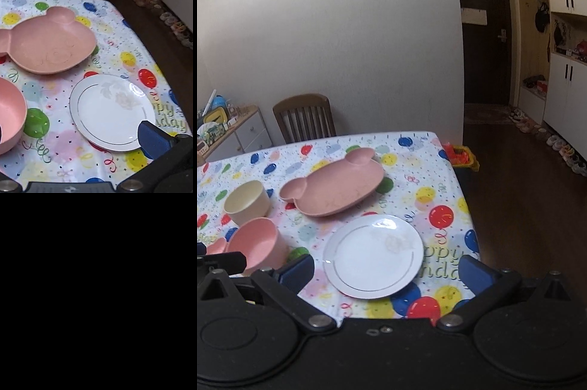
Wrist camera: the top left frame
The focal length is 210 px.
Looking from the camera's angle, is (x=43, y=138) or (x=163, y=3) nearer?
(x=43, y=138)

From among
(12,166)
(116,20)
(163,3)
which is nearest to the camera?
(12,166)

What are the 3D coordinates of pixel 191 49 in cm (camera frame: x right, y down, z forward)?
(106.4, -49.0, 216.0)

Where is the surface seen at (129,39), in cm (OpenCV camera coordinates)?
(8.6, -14.7, 53.5)

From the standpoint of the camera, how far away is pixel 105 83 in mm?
403

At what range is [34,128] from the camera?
1.022ft

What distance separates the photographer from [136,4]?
8.218 feet

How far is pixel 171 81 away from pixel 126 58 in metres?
1.365

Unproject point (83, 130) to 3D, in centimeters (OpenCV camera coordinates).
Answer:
(-1.9, 5.2, 32.9)

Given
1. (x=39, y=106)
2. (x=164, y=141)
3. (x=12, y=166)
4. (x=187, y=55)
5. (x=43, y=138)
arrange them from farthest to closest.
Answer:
1. (x=187, y=55)
2. (x=39, y=106)
3. (x=43, y=138)
4. (x=12, y=166)
5. (x=164, y=141)

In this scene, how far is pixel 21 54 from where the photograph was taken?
389 millimetres

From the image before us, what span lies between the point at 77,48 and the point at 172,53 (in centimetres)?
178.6

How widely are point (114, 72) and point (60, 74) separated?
118 millimetres

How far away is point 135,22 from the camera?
7.153 feet

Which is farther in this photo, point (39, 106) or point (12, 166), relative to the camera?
point (39, 106)

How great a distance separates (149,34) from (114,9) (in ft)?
5.270

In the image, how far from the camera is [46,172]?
27.7cm

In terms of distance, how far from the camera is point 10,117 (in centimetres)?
30.2

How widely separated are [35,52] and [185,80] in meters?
1.659

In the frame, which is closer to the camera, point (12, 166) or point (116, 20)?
point (12, 166)

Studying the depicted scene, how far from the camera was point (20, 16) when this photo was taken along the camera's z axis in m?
0.469

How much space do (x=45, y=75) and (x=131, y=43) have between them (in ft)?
0.835

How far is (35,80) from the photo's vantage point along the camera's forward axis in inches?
14.38
